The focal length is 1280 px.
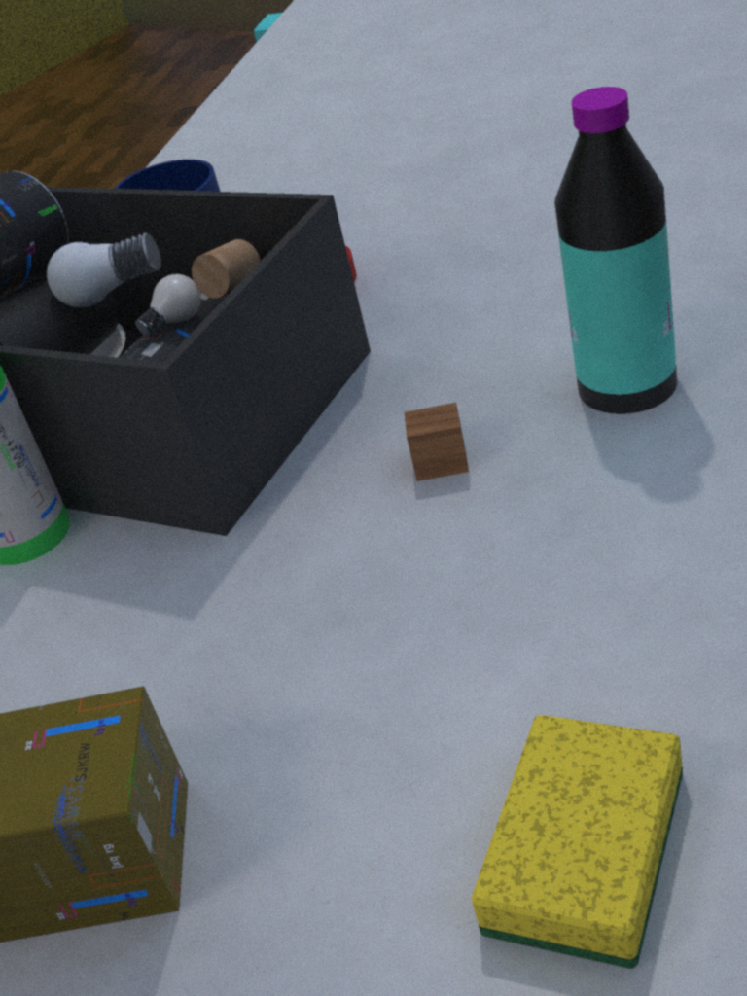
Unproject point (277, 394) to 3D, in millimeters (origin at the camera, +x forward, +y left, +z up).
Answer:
(796, 59, 64)

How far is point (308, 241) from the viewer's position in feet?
2.642

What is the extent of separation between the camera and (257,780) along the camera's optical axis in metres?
0.614

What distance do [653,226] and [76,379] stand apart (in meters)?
0.336

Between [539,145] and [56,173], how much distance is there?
8.790 ft

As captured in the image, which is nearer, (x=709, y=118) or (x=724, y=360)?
(x=724, y=360)

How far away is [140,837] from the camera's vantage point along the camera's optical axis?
20.94 inches

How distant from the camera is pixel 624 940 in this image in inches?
19.22

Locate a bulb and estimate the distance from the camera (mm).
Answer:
[170, 303], 828 mm

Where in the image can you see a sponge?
(581, 840)

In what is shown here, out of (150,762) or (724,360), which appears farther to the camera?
(724,360)

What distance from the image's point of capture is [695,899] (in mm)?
519

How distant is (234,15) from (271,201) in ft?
11.754

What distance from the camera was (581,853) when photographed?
0.516m

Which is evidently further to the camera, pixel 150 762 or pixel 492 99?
pixel 492 99

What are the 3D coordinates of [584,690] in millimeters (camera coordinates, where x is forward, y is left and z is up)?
(617, -101, -92)

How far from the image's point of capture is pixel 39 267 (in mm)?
880

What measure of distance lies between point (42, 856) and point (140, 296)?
1.694 feet

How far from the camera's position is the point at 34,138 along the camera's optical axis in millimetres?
3768
